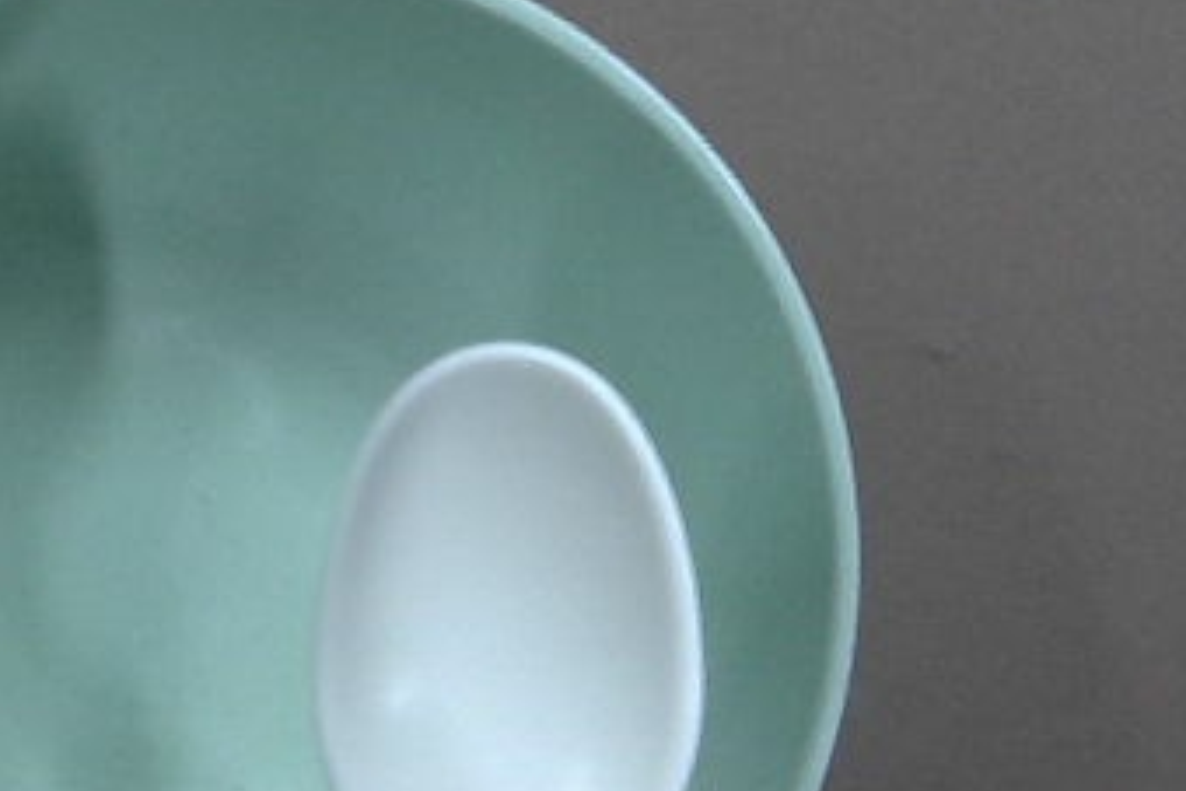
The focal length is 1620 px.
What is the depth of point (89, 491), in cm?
20.8
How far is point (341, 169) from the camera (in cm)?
19.9
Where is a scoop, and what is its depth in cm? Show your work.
Position in the image: (512, 659)
Edge pixels: (327, 749), (694, 749)
Apparent size = 694 - 327 = 367 px
Real size ≈ 3.3 cm
Distance = focal length · real size / apparent size = 1620 · 3.3 / 367 = 14.6 cm
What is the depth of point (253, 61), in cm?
18.4
